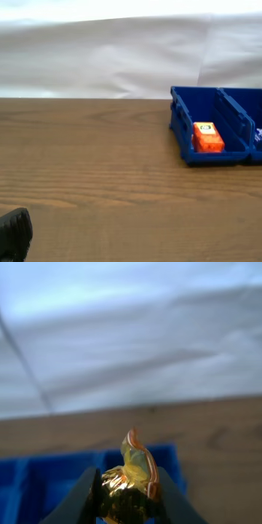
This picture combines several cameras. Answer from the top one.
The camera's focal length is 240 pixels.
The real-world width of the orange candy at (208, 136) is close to 0.046 meters.
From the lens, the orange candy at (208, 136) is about 0.398 meters away.
